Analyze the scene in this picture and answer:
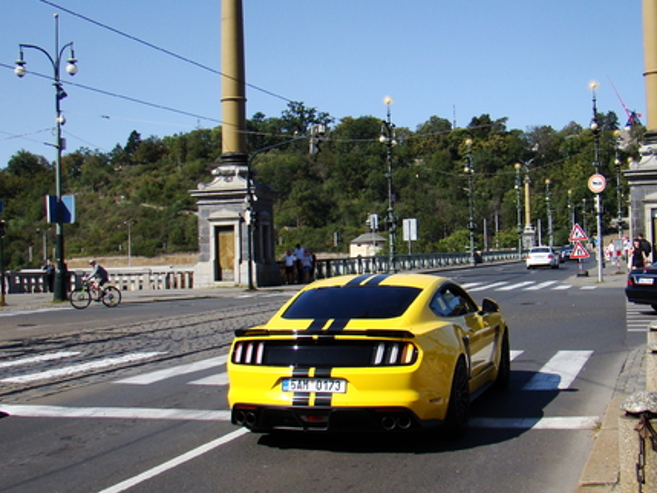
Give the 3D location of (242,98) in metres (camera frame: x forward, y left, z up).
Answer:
(41.27, 4.14, 7.18)

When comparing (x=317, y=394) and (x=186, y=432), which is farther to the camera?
(x=186, y=432)

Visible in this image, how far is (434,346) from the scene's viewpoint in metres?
6.76

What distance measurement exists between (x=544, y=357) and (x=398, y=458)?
608cm

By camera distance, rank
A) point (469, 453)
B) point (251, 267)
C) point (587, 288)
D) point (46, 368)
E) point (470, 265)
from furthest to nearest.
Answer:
point (470, 265)
point (251, 267)
point (587, 288)
point (46, 368)
point (469, 453)

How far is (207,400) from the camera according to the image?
31.0 ft

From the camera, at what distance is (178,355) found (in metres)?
13.6

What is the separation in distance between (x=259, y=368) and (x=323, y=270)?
134 ft

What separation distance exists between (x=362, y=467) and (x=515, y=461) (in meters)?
1.17

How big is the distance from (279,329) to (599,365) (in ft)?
19.4

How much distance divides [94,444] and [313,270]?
3523 centimetres

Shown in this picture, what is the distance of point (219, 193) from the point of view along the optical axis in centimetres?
4018

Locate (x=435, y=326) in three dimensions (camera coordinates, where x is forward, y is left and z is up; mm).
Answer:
(7068, -901, -675)

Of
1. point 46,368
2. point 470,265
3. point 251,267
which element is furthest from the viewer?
point 470,265

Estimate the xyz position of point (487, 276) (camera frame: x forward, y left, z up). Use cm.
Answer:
(4162, -792, -149)

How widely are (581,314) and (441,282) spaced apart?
460 inches

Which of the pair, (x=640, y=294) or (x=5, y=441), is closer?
(x=5, y=441)

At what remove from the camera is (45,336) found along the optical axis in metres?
18.1

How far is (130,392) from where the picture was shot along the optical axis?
33.6ft

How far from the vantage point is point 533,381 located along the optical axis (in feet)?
32.8

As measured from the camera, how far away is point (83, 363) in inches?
515

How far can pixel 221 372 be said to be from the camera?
1150 cm

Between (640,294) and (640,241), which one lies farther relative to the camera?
(640,241)
